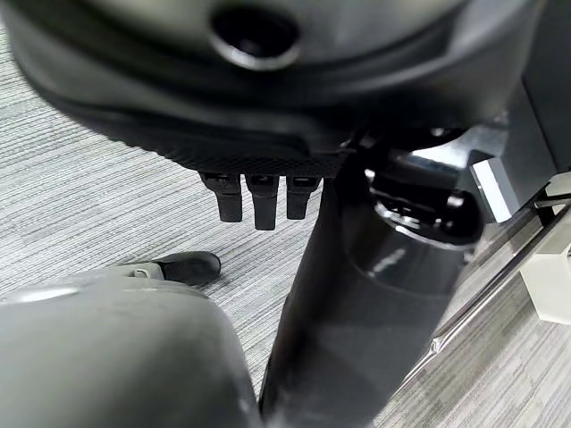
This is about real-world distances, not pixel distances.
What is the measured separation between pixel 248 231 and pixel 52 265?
379mm

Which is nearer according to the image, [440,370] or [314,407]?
[314,407]

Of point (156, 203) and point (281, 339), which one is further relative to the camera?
point (156, 203)

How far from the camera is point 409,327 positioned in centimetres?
6.2

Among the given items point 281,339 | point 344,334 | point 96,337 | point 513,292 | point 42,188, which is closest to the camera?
point 344,334

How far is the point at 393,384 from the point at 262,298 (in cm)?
59.5

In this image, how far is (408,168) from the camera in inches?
2.46

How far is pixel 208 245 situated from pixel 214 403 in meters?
0.521

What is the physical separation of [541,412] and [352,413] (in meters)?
1.374

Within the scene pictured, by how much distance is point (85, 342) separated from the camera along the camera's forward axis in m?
0.119

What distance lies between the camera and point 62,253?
0.542m

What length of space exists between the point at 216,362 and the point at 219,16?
14.4 cm

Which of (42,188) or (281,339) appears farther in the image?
(42,188)

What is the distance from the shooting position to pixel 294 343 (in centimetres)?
8.0

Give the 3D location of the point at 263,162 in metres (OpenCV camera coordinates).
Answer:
(-0.007, -0.016, 0.083)

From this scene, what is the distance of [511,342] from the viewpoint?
86.7 cm

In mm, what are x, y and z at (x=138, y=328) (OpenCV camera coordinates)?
(-71, 56, 133)

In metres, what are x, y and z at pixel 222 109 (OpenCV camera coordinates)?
(-0.013, -0.021, 0.056)

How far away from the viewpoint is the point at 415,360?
6.8cm

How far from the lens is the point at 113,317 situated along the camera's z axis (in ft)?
0.458

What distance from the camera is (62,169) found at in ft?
1.814

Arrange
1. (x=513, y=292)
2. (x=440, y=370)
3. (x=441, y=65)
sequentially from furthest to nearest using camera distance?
(x=513, y=292), (x=440, y=370), (x=441, y=65)

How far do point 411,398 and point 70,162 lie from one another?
38.71 inches
